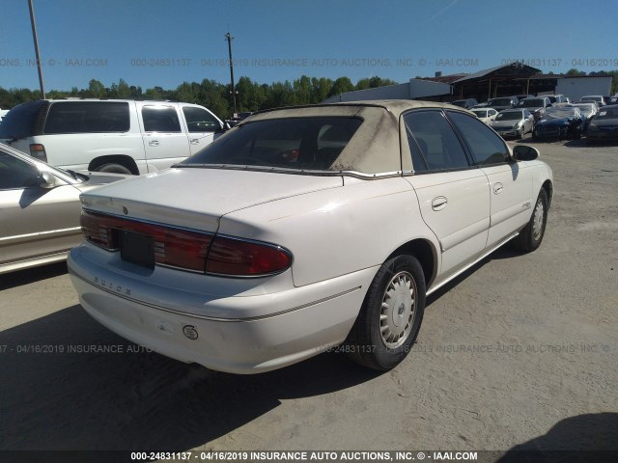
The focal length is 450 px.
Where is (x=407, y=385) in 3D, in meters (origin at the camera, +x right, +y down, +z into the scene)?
(0.59, 0.93, 2.72)

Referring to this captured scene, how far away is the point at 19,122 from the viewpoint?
6996mm

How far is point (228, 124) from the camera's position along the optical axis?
1095 centimetres

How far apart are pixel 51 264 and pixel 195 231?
12.9 ft

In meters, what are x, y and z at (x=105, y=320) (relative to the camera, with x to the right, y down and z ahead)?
(-1.17, 0.51, 2.60)

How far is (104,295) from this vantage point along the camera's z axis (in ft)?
8.19

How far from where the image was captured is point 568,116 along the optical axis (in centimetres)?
2062

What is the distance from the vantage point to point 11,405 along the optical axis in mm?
2570

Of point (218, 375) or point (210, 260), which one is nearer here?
point (210, 260)

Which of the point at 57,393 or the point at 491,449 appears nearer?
the point at 491,449

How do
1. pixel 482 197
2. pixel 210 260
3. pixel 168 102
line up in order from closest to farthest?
pixel 210 260 → pixel 482 197 → pixel 168 102

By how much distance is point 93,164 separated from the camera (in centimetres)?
729

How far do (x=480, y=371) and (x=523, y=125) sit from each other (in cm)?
2225

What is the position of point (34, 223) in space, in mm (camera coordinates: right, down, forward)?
(-2634, -79, 4328)

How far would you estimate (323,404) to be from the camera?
2.56 m

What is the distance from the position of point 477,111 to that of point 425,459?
25378mm

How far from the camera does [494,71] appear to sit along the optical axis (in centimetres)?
4069

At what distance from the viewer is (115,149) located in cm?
754

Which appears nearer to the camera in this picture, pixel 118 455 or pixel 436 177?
pixel 118 455

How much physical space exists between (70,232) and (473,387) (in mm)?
4002

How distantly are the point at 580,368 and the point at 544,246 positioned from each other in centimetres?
280

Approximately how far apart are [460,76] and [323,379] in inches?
2212

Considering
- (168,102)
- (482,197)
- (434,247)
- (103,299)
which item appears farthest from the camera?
(168,102)
